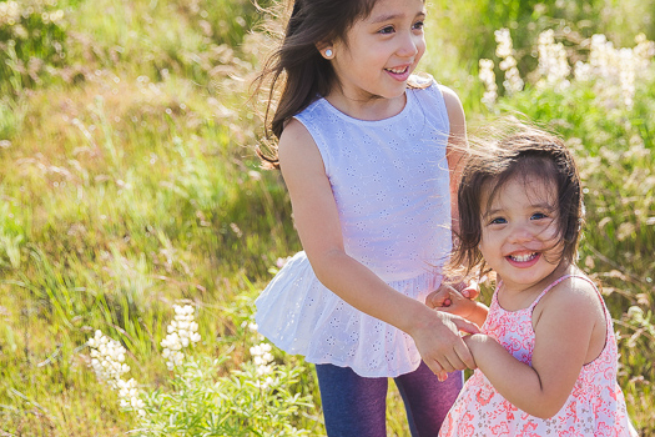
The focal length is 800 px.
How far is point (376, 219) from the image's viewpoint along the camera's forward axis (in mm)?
2320

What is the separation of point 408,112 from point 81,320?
2.19m

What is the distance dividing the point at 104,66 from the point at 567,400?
475 centimetres

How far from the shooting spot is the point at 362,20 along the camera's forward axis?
7.14 feet

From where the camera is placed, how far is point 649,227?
390 cm

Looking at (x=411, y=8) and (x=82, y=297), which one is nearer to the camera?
(x=411, y=8)

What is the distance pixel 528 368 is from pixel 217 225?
2.75 metres

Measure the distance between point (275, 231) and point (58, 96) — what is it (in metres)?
2.20

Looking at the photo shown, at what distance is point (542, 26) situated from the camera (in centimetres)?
525

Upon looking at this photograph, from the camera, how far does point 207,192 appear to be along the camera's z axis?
4.48 metres

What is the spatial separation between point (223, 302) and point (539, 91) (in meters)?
1.89

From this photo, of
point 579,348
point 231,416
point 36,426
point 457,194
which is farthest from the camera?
point 36,426

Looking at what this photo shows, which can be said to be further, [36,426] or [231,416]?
[36,426]

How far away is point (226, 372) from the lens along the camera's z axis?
11.7 feet

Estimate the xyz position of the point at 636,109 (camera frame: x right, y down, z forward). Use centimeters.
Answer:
(161, -57, 405)

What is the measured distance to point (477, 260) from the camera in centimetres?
225

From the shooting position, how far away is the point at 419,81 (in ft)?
7.98

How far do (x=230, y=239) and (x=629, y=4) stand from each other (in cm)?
332

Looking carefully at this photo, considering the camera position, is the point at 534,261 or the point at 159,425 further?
the point at 159,425

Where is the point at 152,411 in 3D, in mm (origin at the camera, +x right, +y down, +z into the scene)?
(-589, 658, 2793)

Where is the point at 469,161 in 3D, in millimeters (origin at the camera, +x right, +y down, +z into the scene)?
(387, -154, 2157)

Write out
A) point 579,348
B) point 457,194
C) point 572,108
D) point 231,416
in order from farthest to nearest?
point 572,108 > point 231,416 > point 457,194 > point 579,348

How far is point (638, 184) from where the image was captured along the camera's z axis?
3.75m
